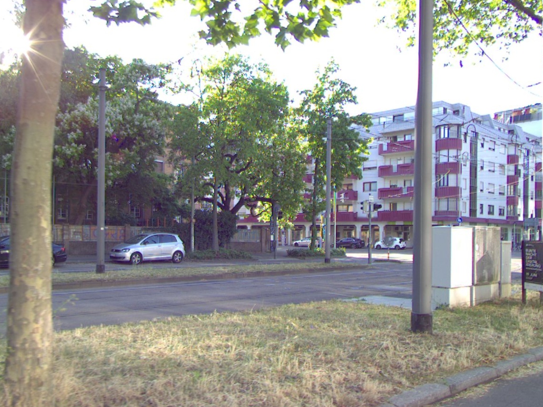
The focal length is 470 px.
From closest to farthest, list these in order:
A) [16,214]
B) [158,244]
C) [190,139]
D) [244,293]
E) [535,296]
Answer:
[16,214], [535,296], [244,293], [158,244], [190,139]

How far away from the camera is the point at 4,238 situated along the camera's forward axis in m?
2.63

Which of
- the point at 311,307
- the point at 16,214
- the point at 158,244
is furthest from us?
the point at 158,244

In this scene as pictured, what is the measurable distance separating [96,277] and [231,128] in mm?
13832

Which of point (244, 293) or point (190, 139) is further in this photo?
point (190, 139)

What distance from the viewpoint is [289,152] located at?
104ft

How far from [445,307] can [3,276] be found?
25.6 feet

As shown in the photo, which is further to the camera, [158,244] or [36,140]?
[158,244]

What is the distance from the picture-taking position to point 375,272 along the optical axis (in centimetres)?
1831

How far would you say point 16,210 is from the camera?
2.67 meters

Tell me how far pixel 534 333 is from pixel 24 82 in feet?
22.8

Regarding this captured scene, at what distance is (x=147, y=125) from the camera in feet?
86.0

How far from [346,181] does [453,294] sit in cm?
6467

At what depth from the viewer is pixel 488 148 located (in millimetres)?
67428

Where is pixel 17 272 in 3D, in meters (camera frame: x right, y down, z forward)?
(-1.56, 0.40, 2.68)

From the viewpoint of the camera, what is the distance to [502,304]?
29.9ft

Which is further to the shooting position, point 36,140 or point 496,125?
point 496,125

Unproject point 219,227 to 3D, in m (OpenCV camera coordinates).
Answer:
(-3.81, 1.67, 33.54)

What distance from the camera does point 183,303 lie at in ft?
31.2

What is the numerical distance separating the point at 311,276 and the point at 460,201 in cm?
5042

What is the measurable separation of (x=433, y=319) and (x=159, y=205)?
4221 cm

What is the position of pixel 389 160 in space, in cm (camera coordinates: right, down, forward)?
(1501, -520, 6336)

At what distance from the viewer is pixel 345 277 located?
16.1 metres
